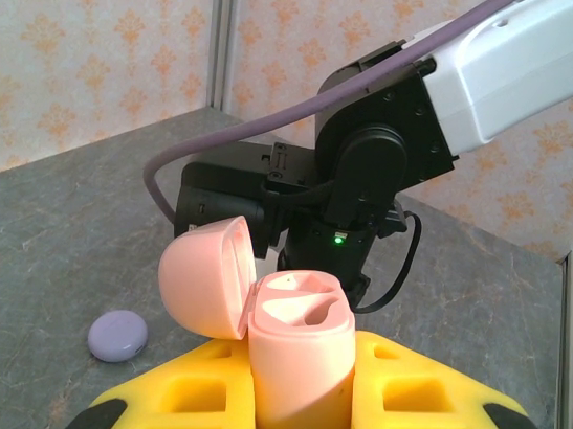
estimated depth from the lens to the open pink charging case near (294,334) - 7.0 cm
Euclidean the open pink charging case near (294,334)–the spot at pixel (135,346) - 33.8 cm
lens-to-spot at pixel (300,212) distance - 25.1 cm
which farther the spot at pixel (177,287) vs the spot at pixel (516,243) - the spot at pixel (516,243)
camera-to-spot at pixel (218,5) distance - 77.5 cm
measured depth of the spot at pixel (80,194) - 54.9 cm
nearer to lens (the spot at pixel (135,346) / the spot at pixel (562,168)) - the spot at pixel (135,346)
